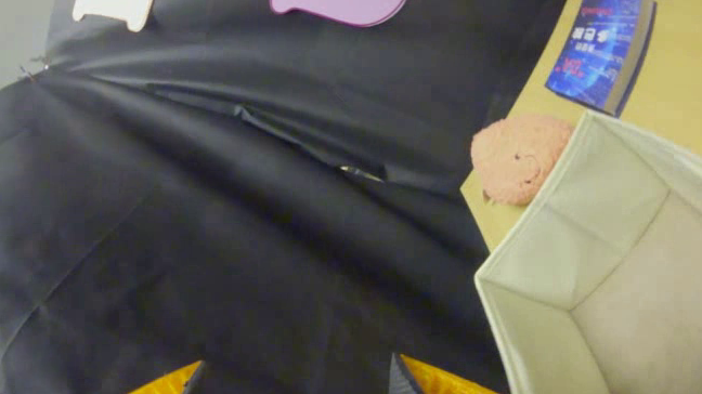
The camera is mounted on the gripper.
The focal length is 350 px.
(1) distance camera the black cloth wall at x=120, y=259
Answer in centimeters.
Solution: 48.2 cm
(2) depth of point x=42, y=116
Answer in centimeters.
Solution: 64.6 cm
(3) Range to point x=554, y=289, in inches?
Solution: 13.3 in
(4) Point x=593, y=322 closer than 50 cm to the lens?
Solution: yes
